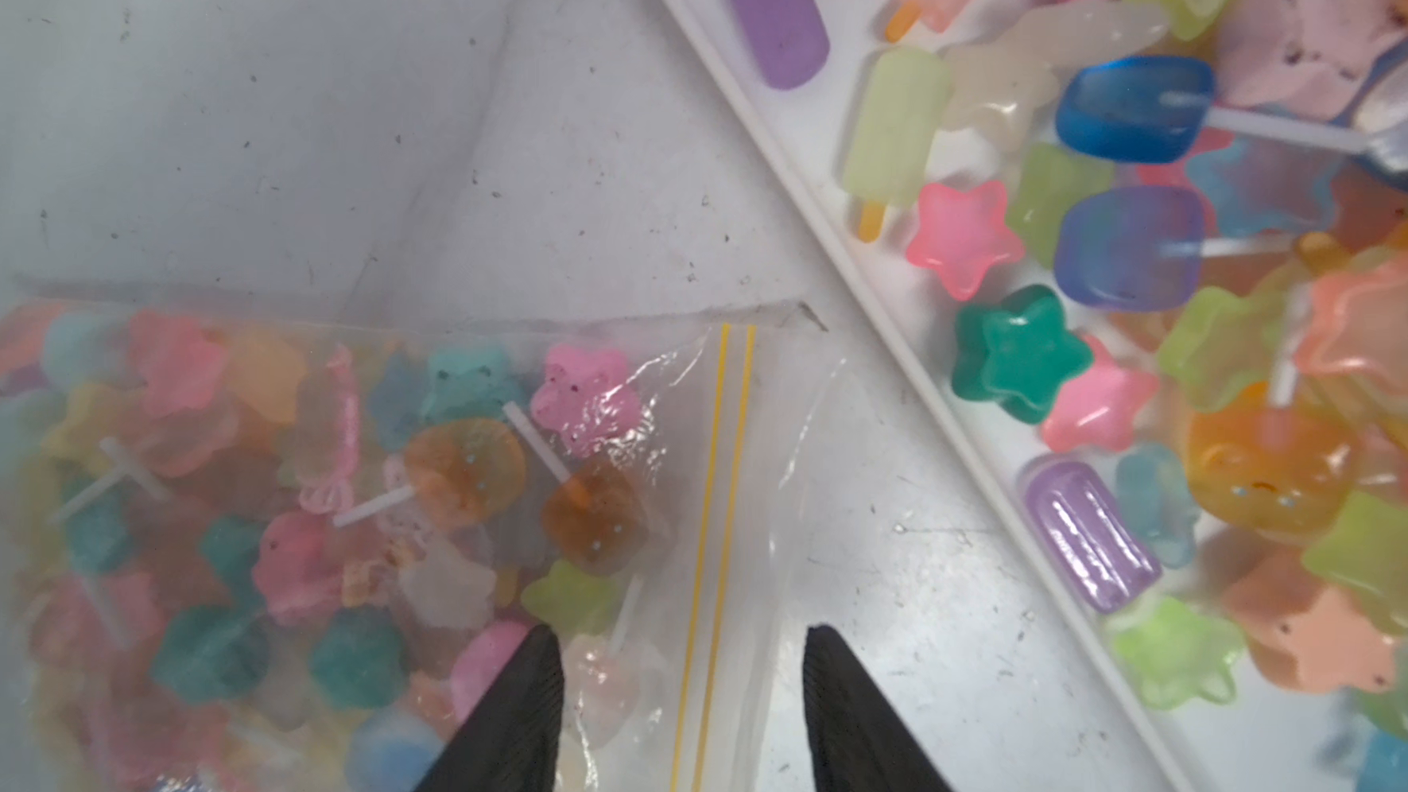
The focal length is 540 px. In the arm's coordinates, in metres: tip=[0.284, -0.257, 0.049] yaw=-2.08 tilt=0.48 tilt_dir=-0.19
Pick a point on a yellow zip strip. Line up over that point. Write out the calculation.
Yellow zip strip: at (699, 766)
Going straight down, the gripper lands at: (711, 585)
Offset right in the image ≈ -0.004 m
Offset up in the image ≈ -0.042 m
Image right, in the arm's axes = (cos(yaw), sin(yaw)) = (cos(-2.08), sin(-2.08)) = (-0.487, -0.873)
Image up, in the arm's axes = (-sin(yaw), cos(yaw)) = (0.873, -0.487)
Move = offset right × image right + offset up × image up = -0.004 × (-0.487, -0.873) + (-0.042) × (0.873, -0.487) = (-0.035, 0.024) m
New position = tip + move = (0.284, -0.257) + (-0.035, 0.024) = (0.249, -0.233) m
Distance to move = √((-0.035)² + 0.024²) = 0.042 m
Lined up before moving (within 0.02 m)? 0.042 ≥ 0.02, so no
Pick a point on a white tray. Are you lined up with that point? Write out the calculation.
White tray: at (1245, 772)
Going straight down, the gripper lands at: (711, 585)
Offset right in the image ≈ 0.109 m
Offset up in the image ≈ -0.029 m
Image right, in the arm's axes = (cos(yaw), sin(yaw)) = (cos(-2.08), sin(-2.08)) = (-0.487, -0.873)
Image up, in the arm's axes = (-sin(yaw), cos(yaw)) = (0.873, -0.487)
Move = offset right × image right + offset up × image up = 0.109 × (-0.487, -0.873) + (-0.029) × (0.873, -0.487) = (-0.078, -0.081) m
New position = tip + move = (0.284, -0.257) + (-0.078, -0.081) = (0.206, -0.338) m
Distance to move = √((-0.078)² + (-0.081)²) = 0.112 m
Lined up (within 0.02 m)? 0.112 ≥ 0.02, so no
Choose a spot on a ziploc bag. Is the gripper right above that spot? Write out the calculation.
Ziploc bag: at (275, 527)
Going straight down, the gripper lands at: (711, 585)
Offset right in the image ≈ -0.099 m
Offset up in the image ≈ 0.013 m
Image right, in the arm's axes = (cos(yaw), sin(yaw)) = (cos(-2.08), sin(-2.08)) = (-0.487, -0.873)
Image up, in the arm's axes = (-sin(yaw), cos(yaw)) = (0.873, -0.487)
Move = offset right × image right + offset up × image up = -0.099 × (-0.487, -0.873) + 0.013 × (0.873, -0.487) = (0.060, 0.080) m
New position = tip + move = (0.284, -0.257) + (0.060, 0.080) = (0.344, -0.177) m
Distance to move = √(0.060² + 0.080²) = 0.100 m
Lined up (within 0.02 m)? 0.100 ≥ 0.02, so no
